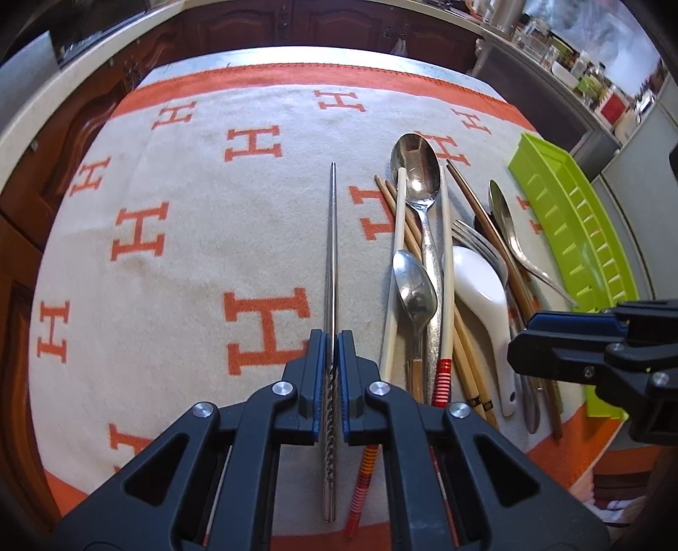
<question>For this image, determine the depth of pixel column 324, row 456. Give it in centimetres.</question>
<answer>10.4</answer>
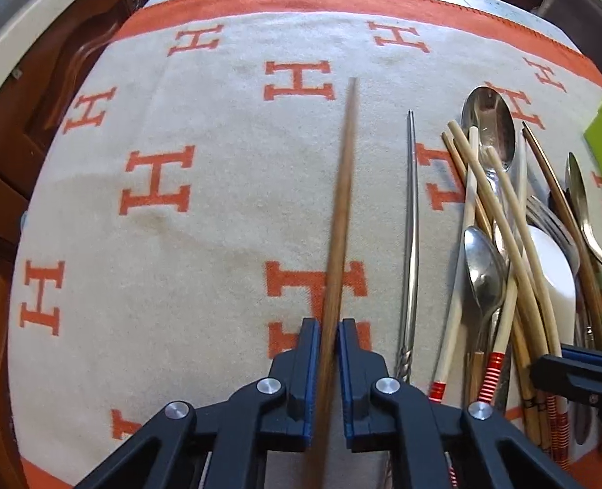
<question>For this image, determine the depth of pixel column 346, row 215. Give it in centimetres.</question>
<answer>14.7</answer>
